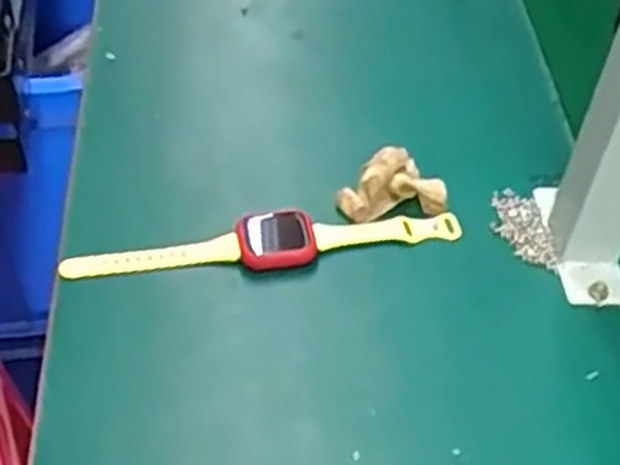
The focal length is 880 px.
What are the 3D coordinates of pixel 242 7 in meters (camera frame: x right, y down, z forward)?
(-0.052, -0.171, 0.709)

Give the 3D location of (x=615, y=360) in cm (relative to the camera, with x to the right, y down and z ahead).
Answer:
(17.5, 7.4, 50.1)

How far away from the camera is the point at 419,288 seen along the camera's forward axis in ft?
1.706

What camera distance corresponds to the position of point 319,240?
1.795 feet

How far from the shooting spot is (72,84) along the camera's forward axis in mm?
728

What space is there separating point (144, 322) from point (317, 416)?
0.378 ft

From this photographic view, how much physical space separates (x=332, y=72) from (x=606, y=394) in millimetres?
324

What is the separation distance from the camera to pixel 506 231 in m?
0.562

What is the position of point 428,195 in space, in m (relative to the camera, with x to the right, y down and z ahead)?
(0.075, -0.022, 0.566)

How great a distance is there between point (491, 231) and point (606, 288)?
8.1 cm

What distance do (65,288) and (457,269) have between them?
0.234 metres

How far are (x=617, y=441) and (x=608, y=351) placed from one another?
0.196 ft

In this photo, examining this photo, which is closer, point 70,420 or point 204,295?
point 70,420

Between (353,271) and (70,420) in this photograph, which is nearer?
(70,420)

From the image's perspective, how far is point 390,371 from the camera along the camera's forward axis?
48.2 centimetres

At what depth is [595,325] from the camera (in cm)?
51.7

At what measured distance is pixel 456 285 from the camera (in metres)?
0.528

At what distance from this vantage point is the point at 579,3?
96.7 cm

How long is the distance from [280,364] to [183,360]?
0.053 m

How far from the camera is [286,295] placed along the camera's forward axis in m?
0.516

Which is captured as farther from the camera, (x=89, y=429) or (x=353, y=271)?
(x=353, y=271)
